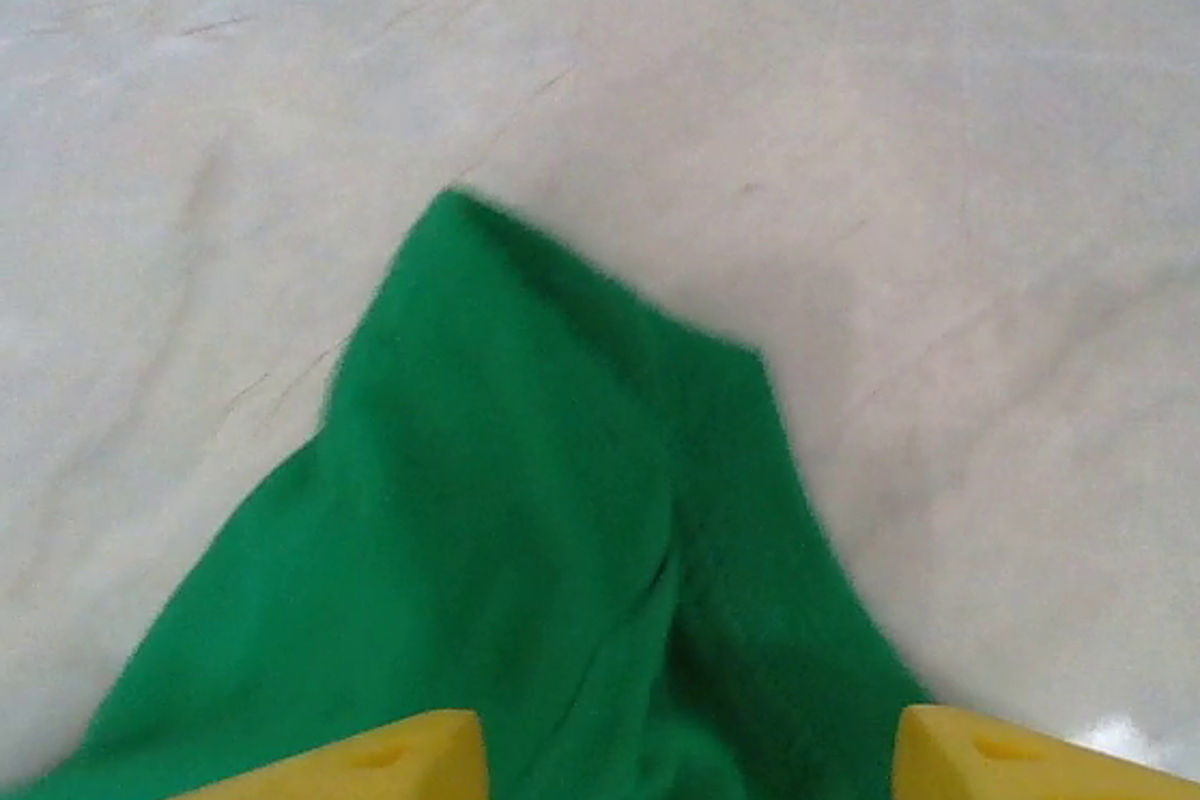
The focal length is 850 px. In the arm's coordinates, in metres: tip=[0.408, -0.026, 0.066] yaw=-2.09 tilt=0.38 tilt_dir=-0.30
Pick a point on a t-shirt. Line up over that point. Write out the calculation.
T-shirt: pixel (534, 540)
Going straight down, the gripper lands at: (710, 621)
Offset right in the image: about -0.029 m
Offset up in the image: about 0.015 m
Image right, in the arm's axes = (cos(yaw), sin(yaw)) = (cos(-2.09), sin(-2.09)) = (-0.496, -0.868)
Image up, in the arm's axes = (-sin(yaw), cos(yaw)) = (0.868, -0.496)
Move = offset right * image right + offset up * image up = -0.029 * (-0.496, -0.868) + 0.015 * (0.868, -0.496) = (0.027, 0.018) m
Target = tip + move = (0.408, -0.026) + (0.027, 0.018) = (0.435, -0.008) m
Distance to move = sqrt(0.027^2 + 0.018^2) = 0.032 m
Lined up before the move (within 0.02 m)? 0.032 >= 0.02, so no
